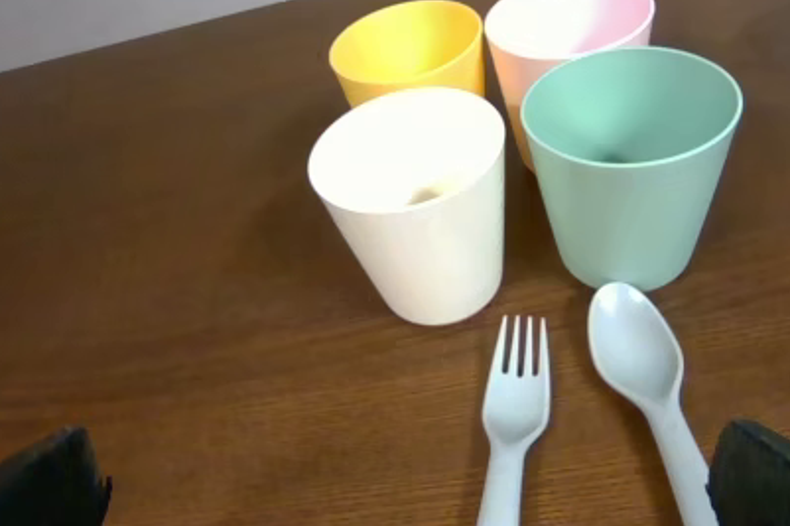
Say how the jaws should travel, in their own frame, to arrive at the yellow bowl located at (408, 46). Use mm. Return JSON. Positive means right and down and forward. Answer: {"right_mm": -4, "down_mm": -10, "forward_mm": 284}
remaining end effector advance to the fork, in mm? Return JSON. Answer: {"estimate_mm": 131}
side-to-side offset of the fork from fingertips
Use mm. Return JSON. Count right as positive. Answer: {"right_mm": 42}
